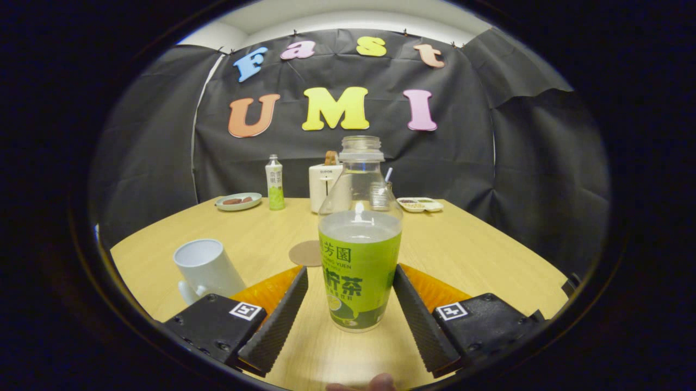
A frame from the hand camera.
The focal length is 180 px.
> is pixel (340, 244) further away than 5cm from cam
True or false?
true
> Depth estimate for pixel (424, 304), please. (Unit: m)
About 0.077m.
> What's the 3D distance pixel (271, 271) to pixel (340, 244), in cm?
I get 23.0cm.
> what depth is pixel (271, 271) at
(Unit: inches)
Depth: 10.0in.
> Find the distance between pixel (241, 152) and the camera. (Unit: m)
About 0.785m.
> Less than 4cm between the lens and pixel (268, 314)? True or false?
false
